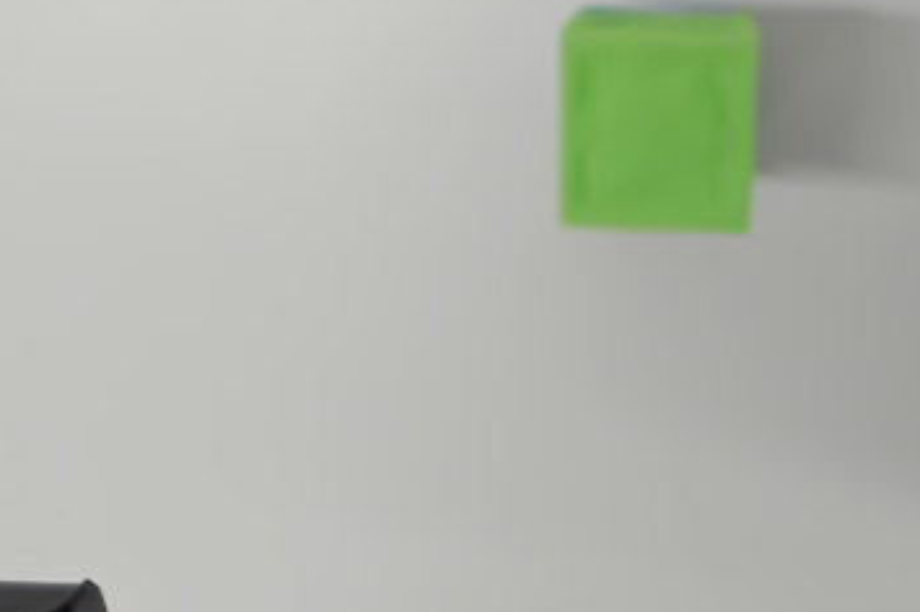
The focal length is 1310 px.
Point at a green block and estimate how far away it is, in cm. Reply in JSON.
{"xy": [656, 86], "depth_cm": 35.6}
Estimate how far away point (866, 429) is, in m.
0.496
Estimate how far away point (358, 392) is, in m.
0.495
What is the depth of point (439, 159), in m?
0.470
